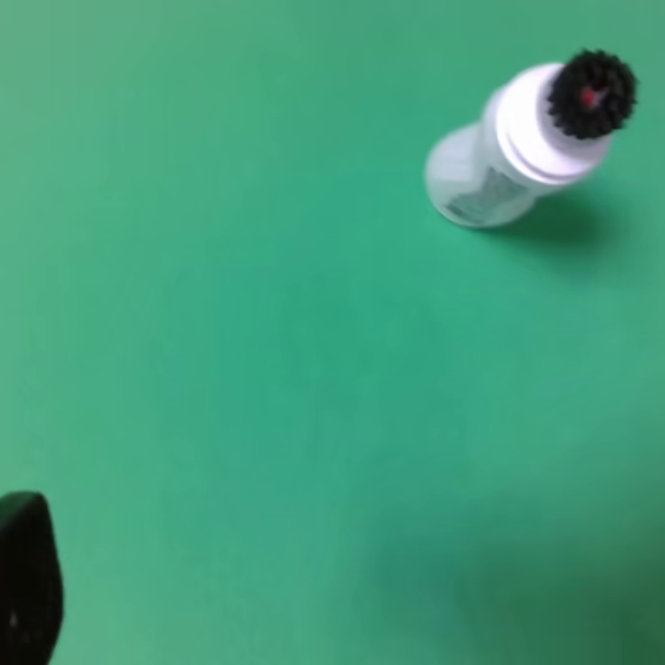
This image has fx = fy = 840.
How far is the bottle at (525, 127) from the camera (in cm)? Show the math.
True size ~ 4.0 cm
Opposite edges: (498, 92), (569, 184)
Size in the image = sqrt((569 - 498)**2 + (184 - 92)**2) = 116 px
Depth = focal length * true size / size in the image = 840 * 4.0 / 116 = 29.0 cm
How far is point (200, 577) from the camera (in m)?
0.39
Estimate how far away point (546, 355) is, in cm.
41.0
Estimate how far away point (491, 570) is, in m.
0.40
